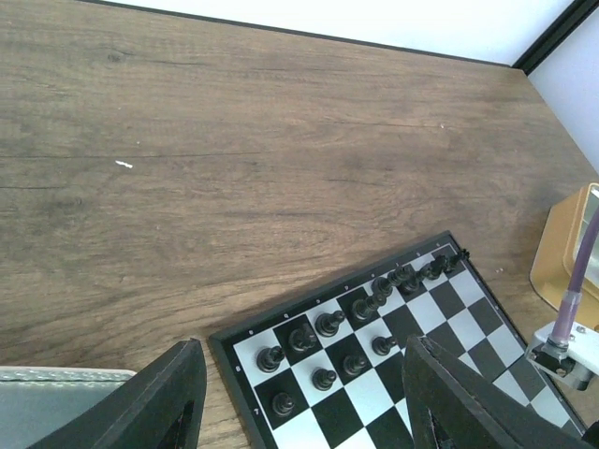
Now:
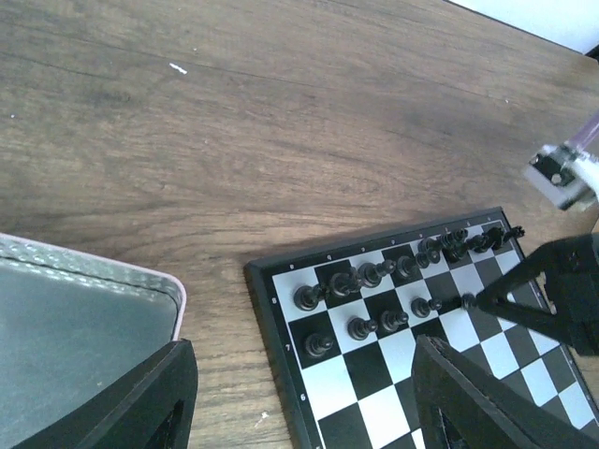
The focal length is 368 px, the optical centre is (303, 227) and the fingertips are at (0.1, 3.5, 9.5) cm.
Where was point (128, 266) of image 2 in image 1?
[89, 370]
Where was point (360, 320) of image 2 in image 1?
[323, 370]
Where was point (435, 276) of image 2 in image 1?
[392, 312]
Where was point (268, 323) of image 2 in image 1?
[235, 391]
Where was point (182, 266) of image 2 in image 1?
[148, 351]
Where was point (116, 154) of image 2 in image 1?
[74, 258]
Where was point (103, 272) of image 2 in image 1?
[70, 377]
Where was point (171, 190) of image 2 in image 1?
[130, 280]
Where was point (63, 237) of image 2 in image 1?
[30, 347]
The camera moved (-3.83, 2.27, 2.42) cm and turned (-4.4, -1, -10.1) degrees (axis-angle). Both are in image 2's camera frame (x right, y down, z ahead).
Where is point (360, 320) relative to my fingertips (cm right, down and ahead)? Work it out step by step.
Match in image 1: (323, 370)
Lens distortion: small
Corrected for the turn = (323, 370) rotated by (4.4, 1, 10.1) degrees = (307, 340)
Shift in x = 307 - 360 = -53 px
Pixels from centre = 307 - 303 = 4 px
Depth = (focal length · move right - pixels from centre · move ahead) / shift = (368 · (-3.83) - 4 · 2.42) / (-53) = (-1409.44 - 9.68) / (-53) = -1419.12 / (-53) = 26.8 cm
Right of the camera = (x - centre x) · depth / focal length = (360 - 303) · 26.8 / 368 = 4.2 cm
Down from the camera = (y - centre y) · depth / focal length = (320 - 227) · 26.8 / 368 = 6.8 cm
Offset = (right, down, depth) - fingertips = (4.2, 6.8, 26.8) - (0.1, 3.5, 9.5) = (4.1, 3.3, 17.3) cm
Between the fingers? no
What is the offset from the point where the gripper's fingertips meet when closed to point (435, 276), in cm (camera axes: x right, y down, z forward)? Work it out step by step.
Match in image 1: (392, 312)
Lens distortion: small
Corrected for the turn = (392, 312) rotated by (4.4, 1, 10.1) degrees = (384, 298)
Shift in x = 384 - 435 = -51 px
Pixels from centre = 384 - 303 = 81 px
Depth = (focal length · move right - pixels from centre · move ahead) / shift = (368 · (-3.83) - 81 · 2.42) / (-51) = (-1409.44 - 196.02) / (-51) = -1605.46 / (-51) = 31.5 cm
Right of the camera = (x - centre x) · depth / focal length = (435 - 303) · 31.5 / 368 = 11.3 cm
Down from the camera = (y - centre y) · depth / focal length = (276 - 227) · 31.5 / 368 = 4.2 cm
Offset = (right, down, depth) - fingertips = (11.3, 4.2, 31.5) - (0.1, 3.5, 9.5) = (11.2, 0.7, 22.0) cm
Between the fingers? no
